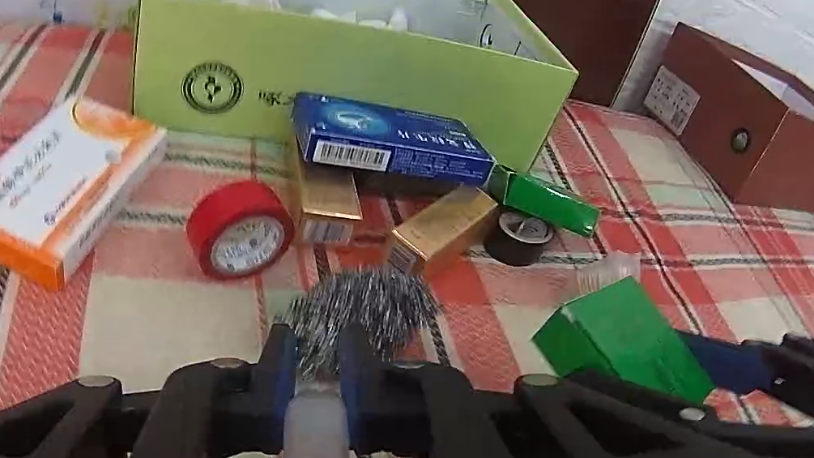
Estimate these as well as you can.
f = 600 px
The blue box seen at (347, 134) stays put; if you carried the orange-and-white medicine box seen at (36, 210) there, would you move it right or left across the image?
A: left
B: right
B
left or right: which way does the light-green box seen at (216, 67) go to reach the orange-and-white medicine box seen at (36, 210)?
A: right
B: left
B
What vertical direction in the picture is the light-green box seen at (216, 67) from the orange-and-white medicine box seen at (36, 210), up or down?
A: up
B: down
A
